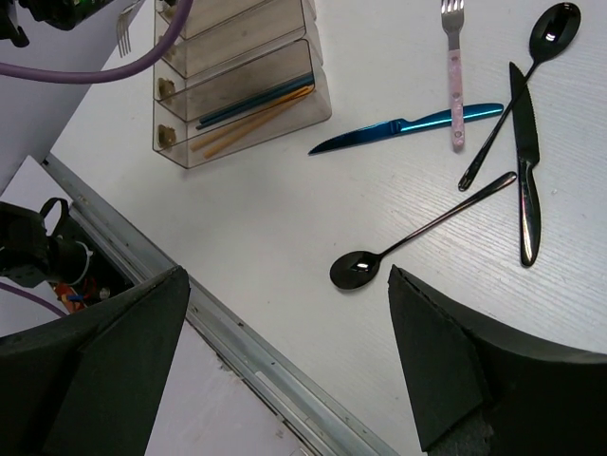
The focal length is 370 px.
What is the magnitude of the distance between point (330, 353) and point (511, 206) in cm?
23.3

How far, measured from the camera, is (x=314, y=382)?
1.280 ft

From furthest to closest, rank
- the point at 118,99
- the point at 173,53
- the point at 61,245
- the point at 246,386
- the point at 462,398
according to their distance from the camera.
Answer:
the point at 118,99
the point at 173,53
the point at 61,245
the point at 246,386
the point at 462,398

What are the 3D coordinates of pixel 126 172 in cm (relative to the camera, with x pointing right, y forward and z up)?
(-28.1, 58.5, 9.7)

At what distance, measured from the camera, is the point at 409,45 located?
44.3 centimetres

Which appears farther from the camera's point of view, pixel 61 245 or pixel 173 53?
pixel 173 53

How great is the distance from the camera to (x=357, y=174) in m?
0.428

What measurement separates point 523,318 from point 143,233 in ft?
1.584

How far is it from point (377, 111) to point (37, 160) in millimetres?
669

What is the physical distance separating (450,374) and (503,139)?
357 millimetres

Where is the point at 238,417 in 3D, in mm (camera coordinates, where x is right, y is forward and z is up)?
(-72, 405, -201)

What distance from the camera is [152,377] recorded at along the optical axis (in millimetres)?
113

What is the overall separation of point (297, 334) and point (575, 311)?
0.262 meters

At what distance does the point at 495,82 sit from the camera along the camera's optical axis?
1.285 feet

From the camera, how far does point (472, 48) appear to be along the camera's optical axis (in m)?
0.411

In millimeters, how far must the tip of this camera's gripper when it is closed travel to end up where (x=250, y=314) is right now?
304

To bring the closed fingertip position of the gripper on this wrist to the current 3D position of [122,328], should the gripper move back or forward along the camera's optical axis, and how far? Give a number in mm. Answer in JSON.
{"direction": "back", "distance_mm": 55}

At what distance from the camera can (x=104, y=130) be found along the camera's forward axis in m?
0.634

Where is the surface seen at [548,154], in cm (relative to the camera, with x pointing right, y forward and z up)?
(23.6, 35.5, 7.6)

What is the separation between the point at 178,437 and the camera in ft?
1.406

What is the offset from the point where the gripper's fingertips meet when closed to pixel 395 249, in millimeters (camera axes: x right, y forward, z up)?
(103, 241, 0)

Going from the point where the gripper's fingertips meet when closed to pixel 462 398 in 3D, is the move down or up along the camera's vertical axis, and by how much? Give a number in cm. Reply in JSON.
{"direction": "down", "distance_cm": 2.0}

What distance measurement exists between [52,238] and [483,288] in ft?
1.760

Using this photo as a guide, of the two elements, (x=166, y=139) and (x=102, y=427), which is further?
(x=166, y=139)

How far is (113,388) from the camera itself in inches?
3.56

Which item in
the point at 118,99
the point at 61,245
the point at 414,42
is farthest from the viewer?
the point at 118,99
